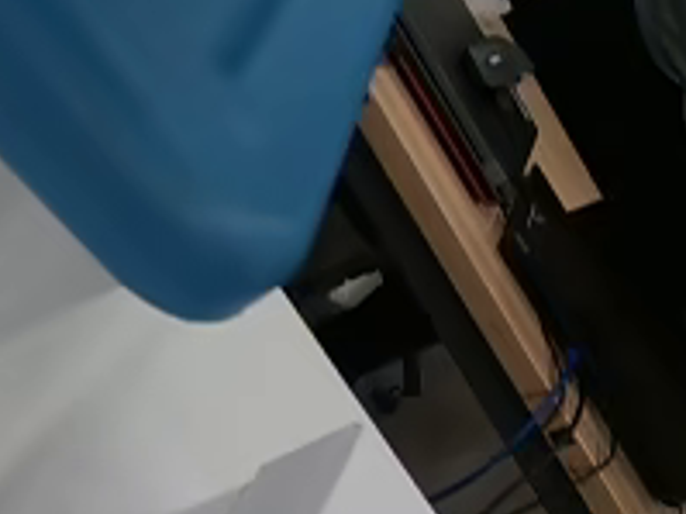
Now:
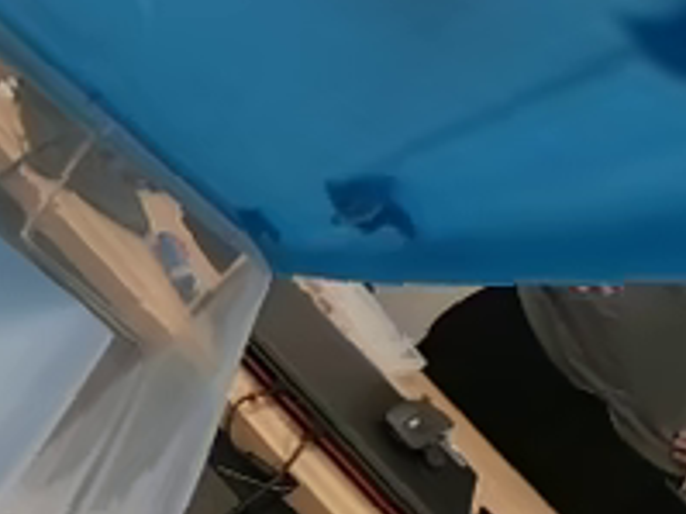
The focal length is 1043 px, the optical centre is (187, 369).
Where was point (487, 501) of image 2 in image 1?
[541, 161]
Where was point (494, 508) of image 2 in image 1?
[546, 168]
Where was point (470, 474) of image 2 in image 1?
[532, 128]
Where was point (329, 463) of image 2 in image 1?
[403, 87]
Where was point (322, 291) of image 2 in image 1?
out of view
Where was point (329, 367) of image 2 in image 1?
out of view
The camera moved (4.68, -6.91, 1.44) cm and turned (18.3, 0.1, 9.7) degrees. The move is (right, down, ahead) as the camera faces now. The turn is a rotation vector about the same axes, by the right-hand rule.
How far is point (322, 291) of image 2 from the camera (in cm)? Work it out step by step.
Match in image 1: out of view, so can't triangulate
Depth ≈ 143.4 cm
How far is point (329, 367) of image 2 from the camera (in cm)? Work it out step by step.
Match in image 1: out of view, so can't triangulate
Depth ≈ 119.4 cm
